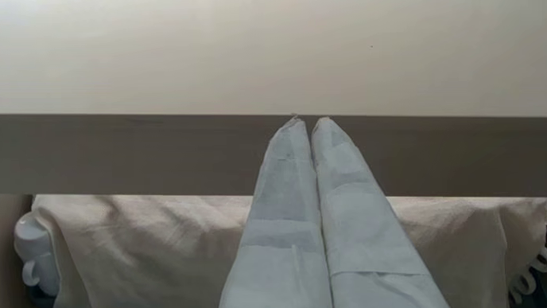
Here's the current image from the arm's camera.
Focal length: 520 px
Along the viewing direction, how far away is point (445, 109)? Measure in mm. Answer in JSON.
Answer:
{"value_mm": 391}
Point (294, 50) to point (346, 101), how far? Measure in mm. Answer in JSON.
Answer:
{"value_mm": 78}
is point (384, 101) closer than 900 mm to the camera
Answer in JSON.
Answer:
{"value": true}
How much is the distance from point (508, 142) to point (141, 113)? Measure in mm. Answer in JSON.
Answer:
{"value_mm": 282}
